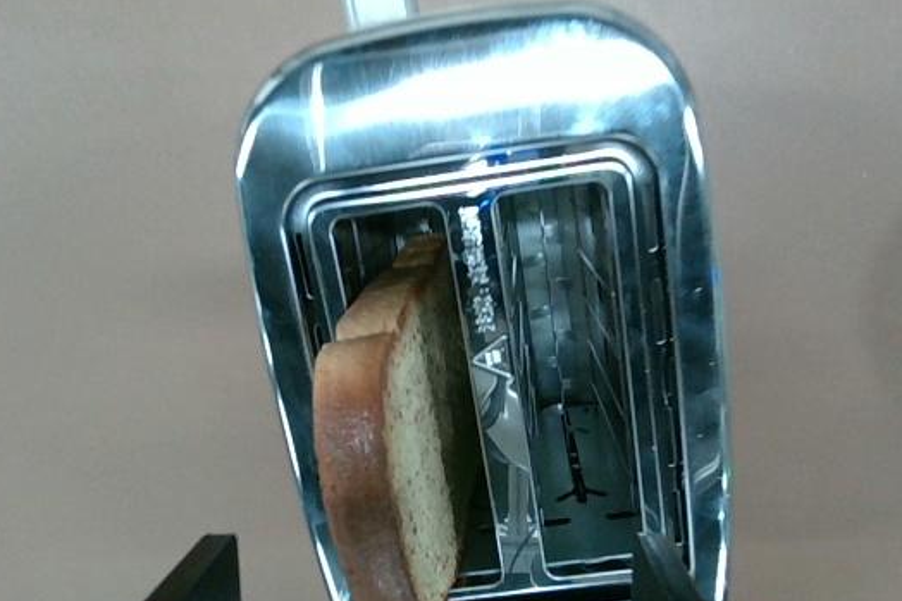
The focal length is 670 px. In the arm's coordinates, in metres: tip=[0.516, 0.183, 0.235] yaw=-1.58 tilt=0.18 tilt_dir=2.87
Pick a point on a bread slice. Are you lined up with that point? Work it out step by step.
Bread slice: pixel (396, 433)
Going straight down, the gripper lands at: (468, 371)
Offset right in the image ≈ -0.015 m
Offset up in the image ≈ 0.016 m, after correcting for the viewing angle (in raw pixels, the point is below the landing spot)
Image right, in the arm's axes = (cos(yaw), sin(yaw)) = (cos(-1.58), sin(-1.58)) = (-0.009, -1.000)
Image up, in the arm's axes = (-sin(yaw), cos(yaw)) = (1.000, -0.009)
Move = offset right · image right + offset up · image up = -0.015 · (-0.009, -1.000) + 0.016 · (1.000, -0.009) = (0.016, 0.015) m
New position = tip + move = (0.516, 0.183) + (0.016, 0.015) = (0.532, 0.198) m
Distance to move = √(0.016² + 0.015²) = 0.022 m
Lined up (within 0.02 m)? 0.022 ≥ 0.02, so no
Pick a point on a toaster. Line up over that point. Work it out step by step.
Toaster: pixel (527, 133)
Going straight down, the gripper lands at: (468, 371)
Offset right in the image ≈ 0.023 m
Offset up in the image ≈ 0.096 m
Image right, in the arm's axes = (cos(yaw), sin(yaw)) = (cos(-1.58), sin(-1.58)) = (-0.009, -1.000)
Image up, in the arm's axes = (-sin(yaw), cos(yaw)) = (1.000, -0.009)
Move = offset right · image right + offset up · image up = 0.023 · (-0.009, -1.000) + 0.096 · (1.000, -0.009) = (0.096, -0.024) m
New position = tip + move = (0.516, 0.183) + (0.096, -0.024) = (0.612, 0.159) m
Distance to move = √(0.096² + (-0.024)²) = 0.099 m
Lined up before the move (within 0.02 m)? 0.099 ≥ 0.02, so no
